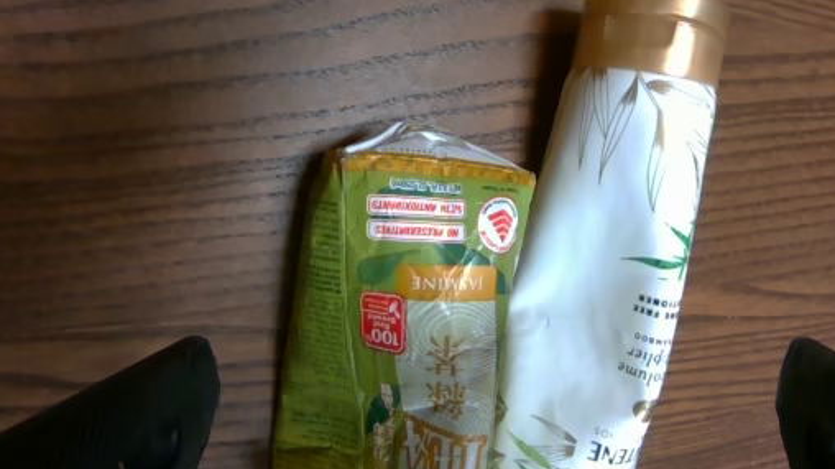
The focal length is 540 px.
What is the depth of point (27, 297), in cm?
13.5
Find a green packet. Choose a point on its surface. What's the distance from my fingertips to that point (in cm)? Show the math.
Where the fingertips would meet: pixel (483, 368), depth ≈ 9.5 cm
Green packet: pixel (423, 199), depth ≈ 13.1 cm
Forward = object depth - fingertip depth = 13.1 - 9.5 = 3.6 cm
Right of the fingertips ≈ -1.5 cm
Down from the fingertips ≈ -2.9 cm
Distance = √(forward² + right² + down²) = √(3.6² + (-1.5)² + (-2.9)²) = 4.9 cm
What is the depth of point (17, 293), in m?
0.134
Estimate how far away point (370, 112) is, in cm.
17.0
